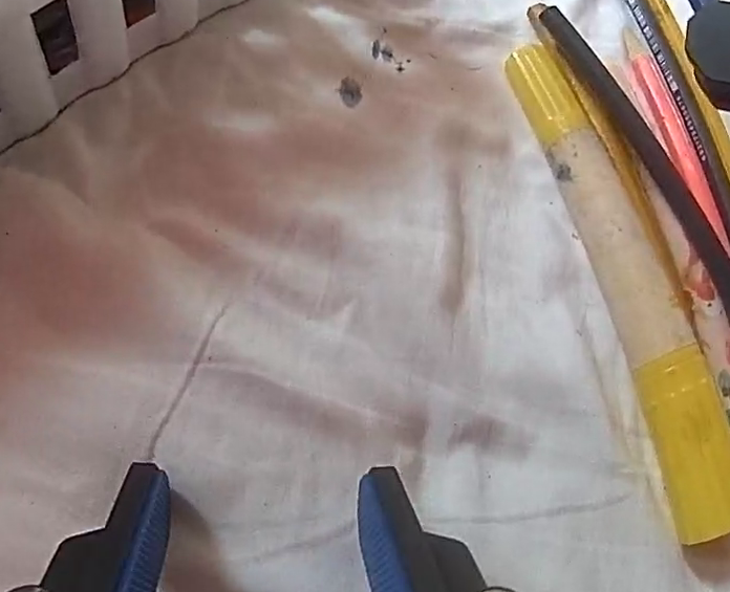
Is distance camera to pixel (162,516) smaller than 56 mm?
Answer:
No
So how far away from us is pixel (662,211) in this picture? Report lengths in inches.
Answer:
Roughly 6 in from the viewpoint.
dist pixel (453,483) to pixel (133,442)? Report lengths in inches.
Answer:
My estimate is 3 in.
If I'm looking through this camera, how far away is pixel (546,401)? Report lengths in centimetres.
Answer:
About 15 cm from the camera.
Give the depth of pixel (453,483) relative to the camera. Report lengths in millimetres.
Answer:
Roughly 140 mm.
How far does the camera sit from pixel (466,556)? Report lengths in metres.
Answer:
Somewhere near 0.09 m.
